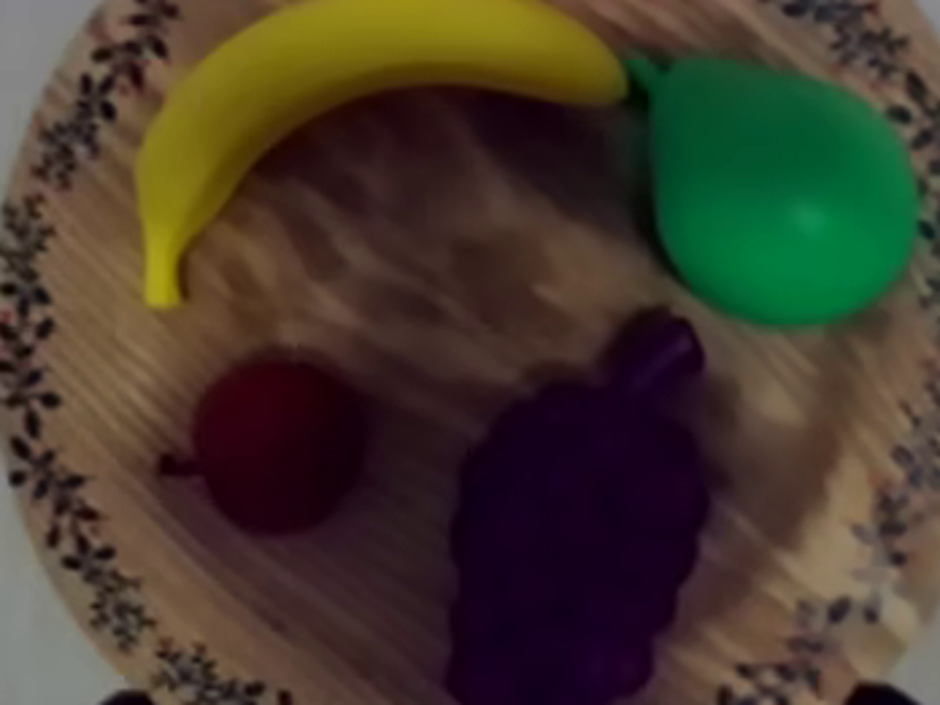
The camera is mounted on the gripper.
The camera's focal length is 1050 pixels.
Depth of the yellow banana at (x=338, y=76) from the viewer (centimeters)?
Looks like 25 cm.
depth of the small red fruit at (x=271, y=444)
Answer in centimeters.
Maybe 26 cm.
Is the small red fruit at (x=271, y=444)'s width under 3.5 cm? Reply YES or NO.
NO.
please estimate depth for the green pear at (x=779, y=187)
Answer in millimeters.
Around 221 mm.
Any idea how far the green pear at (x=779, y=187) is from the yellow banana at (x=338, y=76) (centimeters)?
Approximately 12 cm.
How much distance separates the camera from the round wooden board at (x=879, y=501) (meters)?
Around 0.28 m.
